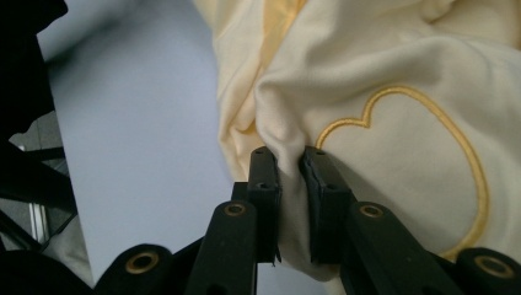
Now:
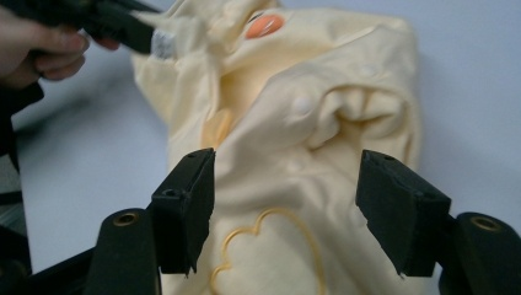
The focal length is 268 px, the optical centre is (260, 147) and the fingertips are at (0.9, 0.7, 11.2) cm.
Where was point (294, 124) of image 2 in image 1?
out of view
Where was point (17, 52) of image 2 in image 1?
out of view
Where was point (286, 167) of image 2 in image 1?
[400, 38]
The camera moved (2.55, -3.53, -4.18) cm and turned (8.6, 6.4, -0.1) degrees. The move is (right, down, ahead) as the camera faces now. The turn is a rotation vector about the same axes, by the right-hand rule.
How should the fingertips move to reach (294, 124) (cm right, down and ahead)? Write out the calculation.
In image 1: out of view, so can't triangulate
Estimated depth ≈ 14.0 cm
Right of the camera = (x - centre x) * depth / focal length = (294 - 260) * 14.0 / 268 = 1.8 cm
Down from the camera = (y - centre y) * depth / focal length = (124 - 147) * 14.0 / 268 = -1.2 cm
From the fingertips = (right, down, depth) - fingertips = (1.8, -1.2, 14.0) - (0.9, 0.7, 11.2) = (0.9, -1.9, 2.8) cm
Would the fingertips close on that exact spot? no
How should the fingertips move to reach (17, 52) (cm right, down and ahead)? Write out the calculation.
In image 1: out of view, so can't triangulate
Estimated depth ≈ 21.1 cm
Right of the camera = (x - centre x) * depth / focal length = (17 - 260) * 21.1 / 268 = -19.1 cm
Down from the camera = (y - centre y) * depth / focal length = (52 - 147) * 21.1 / 268 = -7.5 cm
From the fingertips = (right, down, depth) - fingertips = (-19.1, -7.5, 21.1) - (0.9, 0.7, 11.2) = (-20.0, -8.2, 9.9) cm
Would the fingertips close on that exact spot? no
